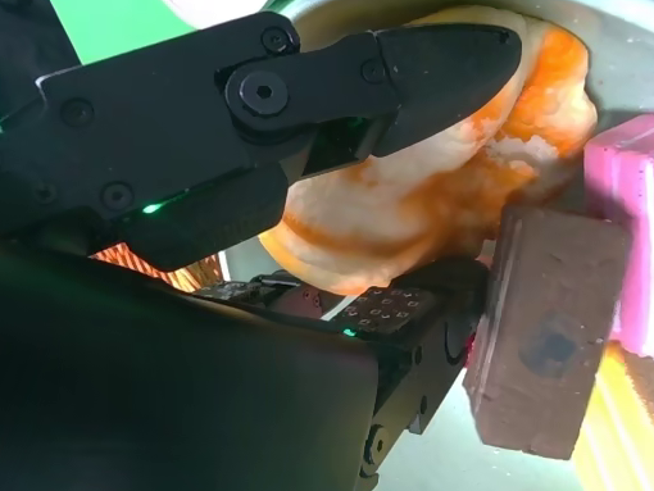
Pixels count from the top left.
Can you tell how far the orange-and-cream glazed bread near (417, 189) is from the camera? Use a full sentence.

The scene depth at the orange-and-cream glazed bread near (417, 189) is 15.9 centimeters.

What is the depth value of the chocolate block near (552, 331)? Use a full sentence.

Measured from the camera, the chocolate block near (552, 331) is 13.3 centimeters away.

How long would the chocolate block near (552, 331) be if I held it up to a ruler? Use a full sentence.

The estimated length of the chocolate block near (552, 331) is 6.3 centimeters.

